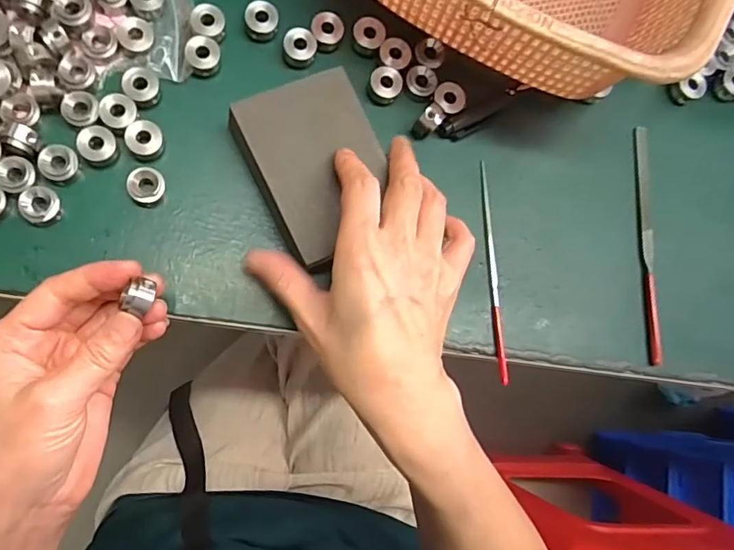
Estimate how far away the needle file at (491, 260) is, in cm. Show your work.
Edge pixels: (480, 161), (504, 386)
True span ≈ 13.6 cm
Apparent span = sqrt((504 - 480)^2 + (386 - 161)^2) = 226 px
Focal length ≈ 510 px
Depth = focal length * true span / apparent span = 510 * 13.6 / 226 = 30.7 cm
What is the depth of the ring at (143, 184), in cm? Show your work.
Edge pixels: (145, 166), (145, 207)
True span ≈ 2.3 cm
Apparent span = 207 - 166 = 41 px
Depth = focal length * true span / apparent span = 510 * 2.3 / 41 = 28.6 cm
